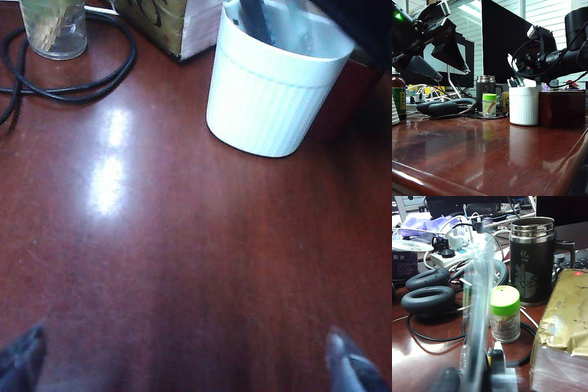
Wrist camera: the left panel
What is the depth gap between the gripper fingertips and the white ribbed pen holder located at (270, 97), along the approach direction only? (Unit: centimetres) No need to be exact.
19 cm from the fingertips.
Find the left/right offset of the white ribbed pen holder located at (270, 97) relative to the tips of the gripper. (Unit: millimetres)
From here, 39 mm to the right.
